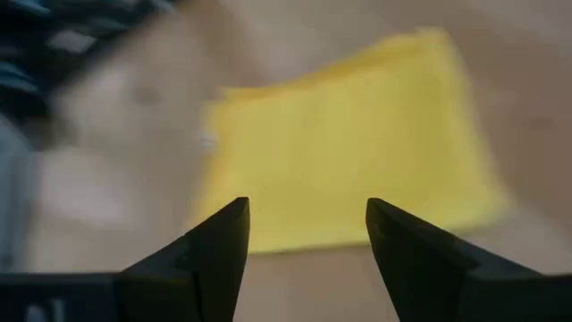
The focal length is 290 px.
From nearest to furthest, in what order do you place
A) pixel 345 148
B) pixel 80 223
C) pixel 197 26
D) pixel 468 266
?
pixel 468 266 < pixel 345 148 < pixel 80 223 < pixel 197 26

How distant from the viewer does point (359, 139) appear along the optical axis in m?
0.217

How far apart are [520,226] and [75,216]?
0.414 m

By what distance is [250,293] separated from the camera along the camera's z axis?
0.201 m

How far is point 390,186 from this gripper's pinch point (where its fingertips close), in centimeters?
10.2

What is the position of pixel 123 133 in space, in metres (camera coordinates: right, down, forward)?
(-0.205, -0.034, 0.369)

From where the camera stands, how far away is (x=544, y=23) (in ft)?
0.641

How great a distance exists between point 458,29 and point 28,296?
0.912 ft

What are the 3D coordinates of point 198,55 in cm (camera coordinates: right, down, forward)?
(-11.0, -13.5, 37.3)

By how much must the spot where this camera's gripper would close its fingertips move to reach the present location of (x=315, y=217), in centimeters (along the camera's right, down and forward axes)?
(1.2, 2.2, 9.6)

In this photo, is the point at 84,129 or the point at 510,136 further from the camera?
the point at 84,129

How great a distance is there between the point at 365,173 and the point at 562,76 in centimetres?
13.2

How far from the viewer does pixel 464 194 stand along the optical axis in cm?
17.1

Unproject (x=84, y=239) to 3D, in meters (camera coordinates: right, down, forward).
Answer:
(-0.215, 0.085, 0.308)

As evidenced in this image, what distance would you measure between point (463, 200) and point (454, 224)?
0.016m

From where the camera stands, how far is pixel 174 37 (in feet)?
1.397

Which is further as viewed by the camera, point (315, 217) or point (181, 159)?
point (181, 159)

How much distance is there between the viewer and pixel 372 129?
0.217m

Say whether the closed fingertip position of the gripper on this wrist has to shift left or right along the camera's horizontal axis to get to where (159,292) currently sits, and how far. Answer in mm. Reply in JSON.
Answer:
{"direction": "left", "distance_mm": 29}

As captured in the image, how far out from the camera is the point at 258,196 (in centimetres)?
23.4

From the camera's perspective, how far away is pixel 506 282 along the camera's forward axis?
0.047 meters

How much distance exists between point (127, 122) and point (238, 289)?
35.6 cm

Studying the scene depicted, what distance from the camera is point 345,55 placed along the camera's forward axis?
0.262 metres

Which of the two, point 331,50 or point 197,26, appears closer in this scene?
point 331,50

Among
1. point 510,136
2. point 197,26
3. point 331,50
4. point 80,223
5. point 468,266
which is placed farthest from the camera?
point 197,26

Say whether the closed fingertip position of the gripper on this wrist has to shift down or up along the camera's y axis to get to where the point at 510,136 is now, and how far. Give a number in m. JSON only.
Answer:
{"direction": "up", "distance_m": 0.033}

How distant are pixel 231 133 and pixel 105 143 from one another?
209 millimetres
